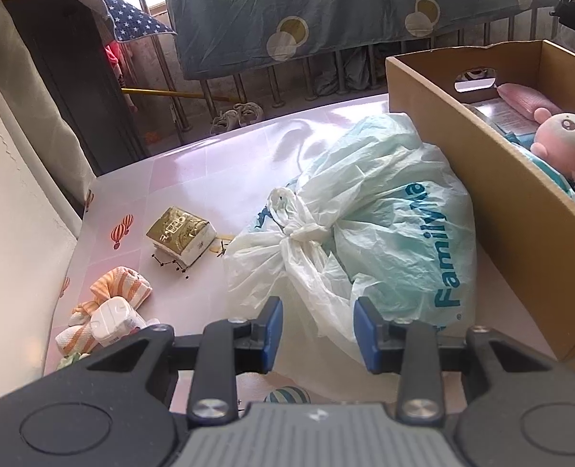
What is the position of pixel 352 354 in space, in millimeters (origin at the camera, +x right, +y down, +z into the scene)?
(41, 79, 221)

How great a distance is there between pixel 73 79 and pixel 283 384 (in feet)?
2.38

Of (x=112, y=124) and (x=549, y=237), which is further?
(x=112, y=124)

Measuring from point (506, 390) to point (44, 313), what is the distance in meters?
0.50

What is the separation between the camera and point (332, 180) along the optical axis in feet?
0.91

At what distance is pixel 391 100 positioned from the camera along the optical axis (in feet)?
1.42

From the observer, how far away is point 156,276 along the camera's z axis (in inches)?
15.98

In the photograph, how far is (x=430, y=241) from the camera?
231 millimetres

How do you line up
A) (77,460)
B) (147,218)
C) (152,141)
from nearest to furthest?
1. (77,460)
2. (147,218)
3. (152,141)

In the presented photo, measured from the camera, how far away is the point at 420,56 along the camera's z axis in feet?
1.34

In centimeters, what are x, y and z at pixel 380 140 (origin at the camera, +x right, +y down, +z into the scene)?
(7.5, -7.6, 28.0)

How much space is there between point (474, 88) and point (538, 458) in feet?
1.78

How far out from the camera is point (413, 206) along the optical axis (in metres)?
0.25

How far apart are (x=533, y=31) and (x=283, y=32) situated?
1.30 m

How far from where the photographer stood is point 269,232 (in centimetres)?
28.7

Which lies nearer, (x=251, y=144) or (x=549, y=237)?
(x=549, y=237)

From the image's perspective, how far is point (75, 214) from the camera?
1.693ft

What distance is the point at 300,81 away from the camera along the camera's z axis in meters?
1.54

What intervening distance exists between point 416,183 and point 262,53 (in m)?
1.30

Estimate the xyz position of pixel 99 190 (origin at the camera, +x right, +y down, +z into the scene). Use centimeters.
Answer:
(-33.7, -7.2, 57.5)

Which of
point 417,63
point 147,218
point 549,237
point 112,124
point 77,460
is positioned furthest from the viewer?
point 112,124

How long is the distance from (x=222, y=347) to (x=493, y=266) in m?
0.29
